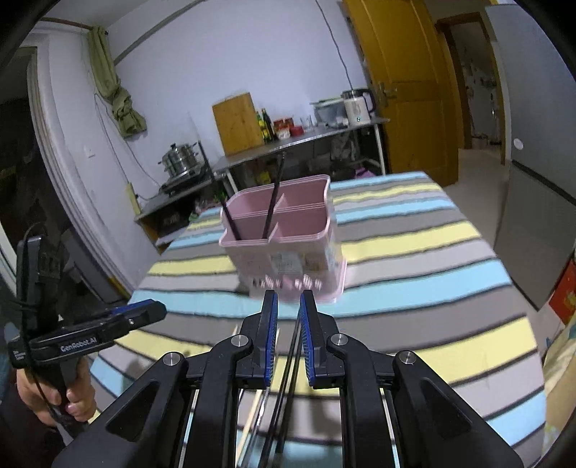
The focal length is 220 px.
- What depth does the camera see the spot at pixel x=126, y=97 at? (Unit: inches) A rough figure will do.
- 43 in
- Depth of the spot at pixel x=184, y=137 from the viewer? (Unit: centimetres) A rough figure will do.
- 148 cm
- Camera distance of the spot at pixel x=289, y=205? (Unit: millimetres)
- 319 mm
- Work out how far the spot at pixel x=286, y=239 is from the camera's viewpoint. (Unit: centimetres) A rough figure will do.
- 24 cm
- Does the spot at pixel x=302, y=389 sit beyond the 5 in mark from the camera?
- yes
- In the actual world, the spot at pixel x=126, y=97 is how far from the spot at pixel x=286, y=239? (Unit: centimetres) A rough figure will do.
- 185 cm
